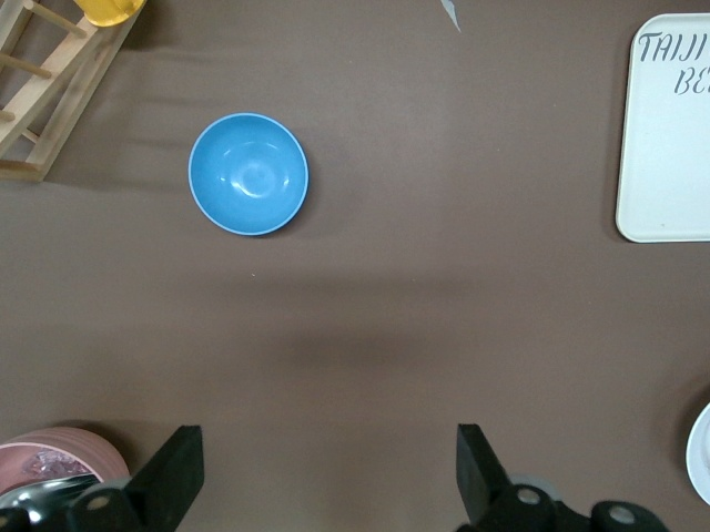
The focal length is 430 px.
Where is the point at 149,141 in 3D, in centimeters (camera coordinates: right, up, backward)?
(-25.8, 16.0, -52.5)

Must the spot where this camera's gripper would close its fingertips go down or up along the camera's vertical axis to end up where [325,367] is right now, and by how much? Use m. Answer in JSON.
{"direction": "down", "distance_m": 0.068}

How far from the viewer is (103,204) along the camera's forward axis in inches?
21.22

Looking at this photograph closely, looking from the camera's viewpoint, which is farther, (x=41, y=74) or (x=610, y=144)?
(x=610, y=144)

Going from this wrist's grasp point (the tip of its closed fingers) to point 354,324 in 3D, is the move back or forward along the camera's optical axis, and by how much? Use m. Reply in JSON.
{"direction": "forward", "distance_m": 0.404}

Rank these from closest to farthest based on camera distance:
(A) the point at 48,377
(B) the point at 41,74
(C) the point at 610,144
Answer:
(B) the point at 41,74 → (C) the point at 610,144 → (A) the point at 48,377

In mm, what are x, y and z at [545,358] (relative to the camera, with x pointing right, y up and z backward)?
(252, -119, -578)

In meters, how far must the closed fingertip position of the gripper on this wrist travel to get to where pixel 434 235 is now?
0.412

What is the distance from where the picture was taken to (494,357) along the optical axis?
57.7cm

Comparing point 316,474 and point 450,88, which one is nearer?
point 450,88

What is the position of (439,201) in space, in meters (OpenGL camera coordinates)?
(0.102, 0.088, -0.540)

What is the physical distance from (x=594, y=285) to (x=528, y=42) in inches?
12.38

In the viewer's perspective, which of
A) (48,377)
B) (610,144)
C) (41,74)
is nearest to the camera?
(41,74)

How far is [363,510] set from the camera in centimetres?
61.9

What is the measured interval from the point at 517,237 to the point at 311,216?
0.264 meters

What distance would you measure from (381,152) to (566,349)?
1.181 feet

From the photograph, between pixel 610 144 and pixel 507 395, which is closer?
pixel 610 144

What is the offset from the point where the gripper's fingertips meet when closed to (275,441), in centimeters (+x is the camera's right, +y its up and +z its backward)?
(-10.6, -17.7, -43.4)

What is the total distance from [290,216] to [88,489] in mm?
446

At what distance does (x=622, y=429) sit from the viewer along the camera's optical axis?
599 millimetres

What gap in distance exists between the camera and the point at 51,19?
1.424 ft

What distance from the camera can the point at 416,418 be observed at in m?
0.593

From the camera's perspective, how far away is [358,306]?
0.564 m

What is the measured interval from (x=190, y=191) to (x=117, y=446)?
1.233ft

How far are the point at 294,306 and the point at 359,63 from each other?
0.311 meters

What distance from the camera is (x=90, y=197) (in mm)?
537

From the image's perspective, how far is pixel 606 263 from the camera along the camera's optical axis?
1.822 feet
